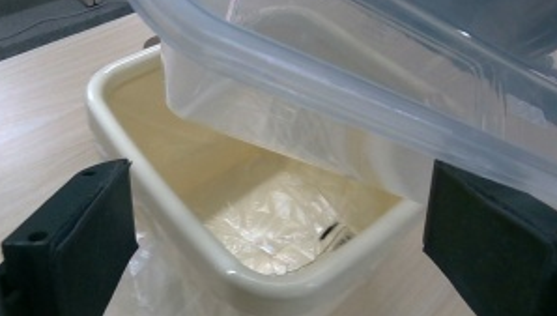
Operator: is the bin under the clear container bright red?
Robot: No, the bin is cream colored.
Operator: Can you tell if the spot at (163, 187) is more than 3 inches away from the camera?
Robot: Yes.
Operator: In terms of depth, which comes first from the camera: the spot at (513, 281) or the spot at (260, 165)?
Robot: Closer: the spot at (513, 281)
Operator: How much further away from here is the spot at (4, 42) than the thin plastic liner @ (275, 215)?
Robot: Roughly 44.1 inches.
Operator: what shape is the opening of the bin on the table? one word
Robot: Rectangular
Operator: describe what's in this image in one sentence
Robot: A clear plastic container is tilted over a cream bin with crinkled clear plastic inside it, on a light wood-look table, with dark gripper fingers at both sides of the view.
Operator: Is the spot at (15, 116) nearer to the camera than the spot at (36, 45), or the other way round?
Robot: The spot at (15, 116), I think.
